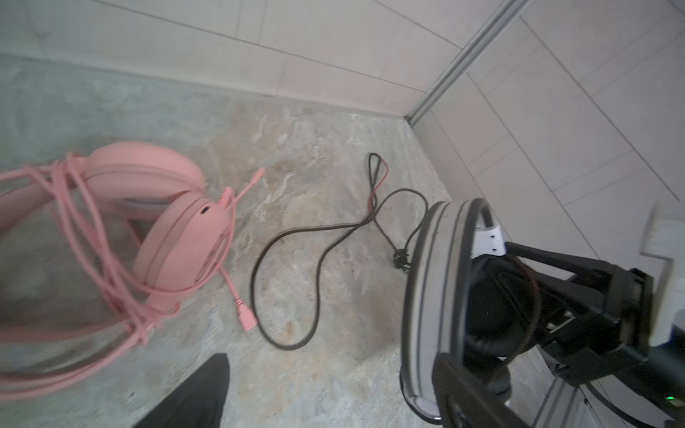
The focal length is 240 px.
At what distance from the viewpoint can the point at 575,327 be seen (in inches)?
7.77

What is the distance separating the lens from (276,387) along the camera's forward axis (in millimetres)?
274

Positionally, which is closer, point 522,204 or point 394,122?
point 522,204

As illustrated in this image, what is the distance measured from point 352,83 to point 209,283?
1.697 ft

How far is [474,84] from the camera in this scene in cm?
63.2

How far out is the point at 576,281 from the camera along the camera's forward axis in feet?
0.732

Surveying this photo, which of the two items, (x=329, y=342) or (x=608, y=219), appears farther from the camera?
(x=608, y=219)

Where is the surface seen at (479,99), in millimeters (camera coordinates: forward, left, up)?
(631, -392, 315)

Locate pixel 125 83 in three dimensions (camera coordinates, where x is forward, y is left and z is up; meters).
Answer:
(0.344, 0.296, 0.194)

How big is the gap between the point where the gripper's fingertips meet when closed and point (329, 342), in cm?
25.0

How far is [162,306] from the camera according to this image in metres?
0.208

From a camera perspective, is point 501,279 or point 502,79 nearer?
point 501,279

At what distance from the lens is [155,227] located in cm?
19.7

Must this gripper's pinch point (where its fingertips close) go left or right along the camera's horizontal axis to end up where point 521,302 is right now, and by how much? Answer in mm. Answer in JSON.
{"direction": "right", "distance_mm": 186}

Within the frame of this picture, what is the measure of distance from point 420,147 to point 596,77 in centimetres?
35.0

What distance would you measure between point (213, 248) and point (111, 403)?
0.494 ft

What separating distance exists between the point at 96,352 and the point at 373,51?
63.4 cm

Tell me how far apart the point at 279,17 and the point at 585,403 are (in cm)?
96.8

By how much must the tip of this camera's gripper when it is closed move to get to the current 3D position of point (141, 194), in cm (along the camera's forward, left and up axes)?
(12.2, 17.0, 7.9)

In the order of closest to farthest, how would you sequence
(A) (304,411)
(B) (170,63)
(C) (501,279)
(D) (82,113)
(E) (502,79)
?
(C) (501,279) → (A) (304,411) → (D) (82,113) → (B) (170,63) → (E) (502,79)

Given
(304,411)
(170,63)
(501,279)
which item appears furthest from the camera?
(170,63)

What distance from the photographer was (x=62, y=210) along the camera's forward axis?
0.192m

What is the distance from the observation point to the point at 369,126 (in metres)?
0.613

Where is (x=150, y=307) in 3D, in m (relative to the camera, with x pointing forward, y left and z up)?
(0.204, 0.154, -0.063)

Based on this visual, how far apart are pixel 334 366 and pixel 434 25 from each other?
0.661 m

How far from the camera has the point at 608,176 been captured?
1.563 feet

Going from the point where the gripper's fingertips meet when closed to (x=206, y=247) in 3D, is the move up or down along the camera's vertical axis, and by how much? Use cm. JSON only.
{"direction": "up", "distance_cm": 3.4}
